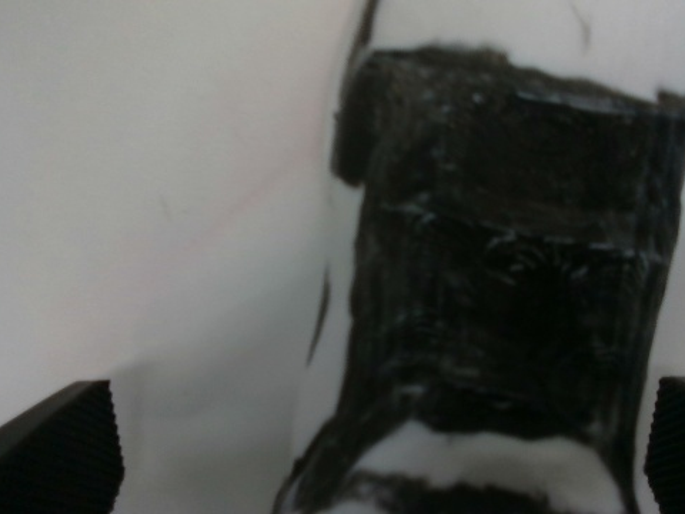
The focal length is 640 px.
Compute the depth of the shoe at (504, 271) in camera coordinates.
8.9 cm
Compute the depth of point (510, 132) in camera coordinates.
8.9 cm
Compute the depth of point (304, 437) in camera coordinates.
10.2 cm
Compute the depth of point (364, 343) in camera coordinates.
9.6 cm
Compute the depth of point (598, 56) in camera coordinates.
8.8 cm
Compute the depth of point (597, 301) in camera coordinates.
9.0 cm
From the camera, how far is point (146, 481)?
13.0 cm
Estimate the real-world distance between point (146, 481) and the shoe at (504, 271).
8.5 cm
